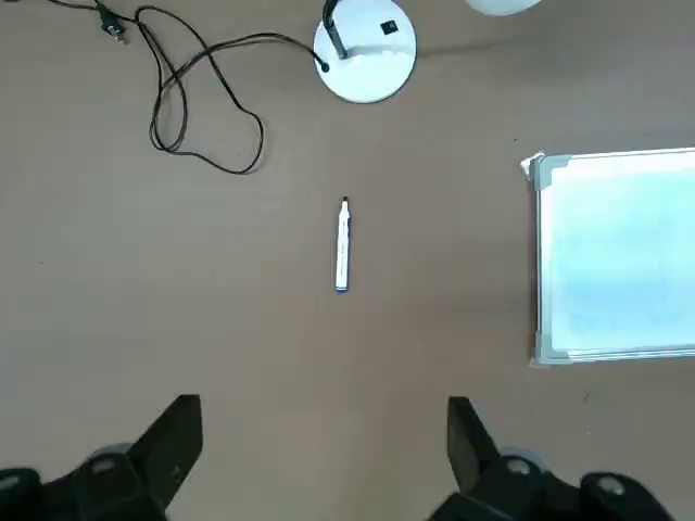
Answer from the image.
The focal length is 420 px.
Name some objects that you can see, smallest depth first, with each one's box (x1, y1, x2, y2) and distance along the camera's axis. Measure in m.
white desk lamp: [314, 0, 541, 103], 0.564 m
small whiteboard: [527, 149, 695, 365], 0.584 m
black power cord: [48, 0, 329, 175], 0.594 m
white marker pen: [336, 198, 351, 292], 0.601 m

